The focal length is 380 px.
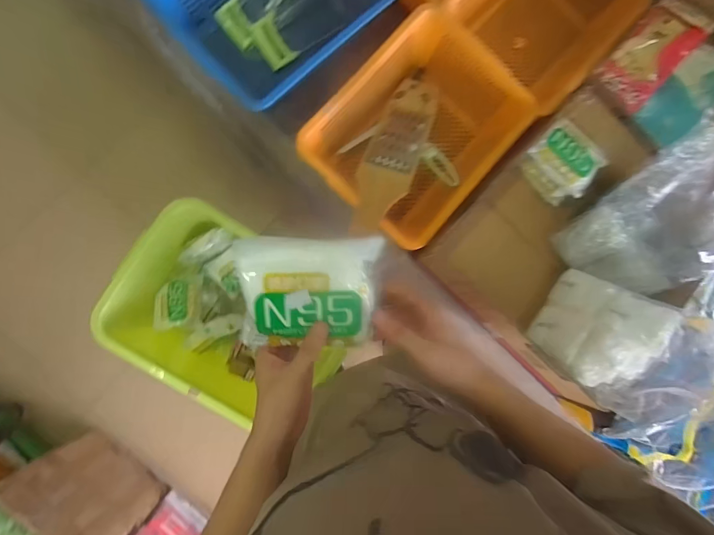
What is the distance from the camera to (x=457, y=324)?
3.451 feet

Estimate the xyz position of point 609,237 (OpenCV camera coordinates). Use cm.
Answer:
(49.4, -5.8, 72.2)

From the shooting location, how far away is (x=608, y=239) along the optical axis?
2.378 feet

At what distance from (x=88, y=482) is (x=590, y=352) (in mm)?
1360

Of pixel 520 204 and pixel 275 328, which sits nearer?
pixel 275 328

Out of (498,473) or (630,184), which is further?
(630,184)

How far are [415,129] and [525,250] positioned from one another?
0.36m

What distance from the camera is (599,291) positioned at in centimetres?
68.9

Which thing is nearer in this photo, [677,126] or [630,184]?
[630,184]

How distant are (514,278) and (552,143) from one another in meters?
0.28

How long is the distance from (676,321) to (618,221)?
8.06 inches

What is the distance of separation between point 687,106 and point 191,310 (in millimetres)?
1198

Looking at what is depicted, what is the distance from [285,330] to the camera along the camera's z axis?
1.313 feet

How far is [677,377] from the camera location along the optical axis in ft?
1.93

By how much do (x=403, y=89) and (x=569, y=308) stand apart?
0.53 meters

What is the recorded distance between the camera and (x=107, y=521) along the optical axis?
1055 millimetres

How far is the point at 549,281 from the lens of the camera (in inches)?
32.30

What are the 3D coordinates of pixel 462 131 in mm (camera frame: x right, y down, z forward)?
(228, -291, 820)

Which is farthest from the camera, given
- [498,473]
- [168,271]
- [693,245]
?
[168,271]

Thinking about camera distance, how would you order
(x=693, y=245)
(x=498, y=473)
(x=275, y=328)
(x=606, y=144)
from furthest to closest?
1. (x=606, y=144)
2. (x=693, y=245)
3. (x=275, y=328)
4. (x=498, y=473)

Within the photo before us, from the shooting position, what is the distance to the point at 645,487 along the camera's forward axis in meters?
0.31

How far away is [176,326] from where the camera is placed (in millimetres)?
979

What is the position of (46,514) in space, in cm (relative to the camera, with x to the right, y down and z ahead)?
(-77.8, 62.3, 99.4)
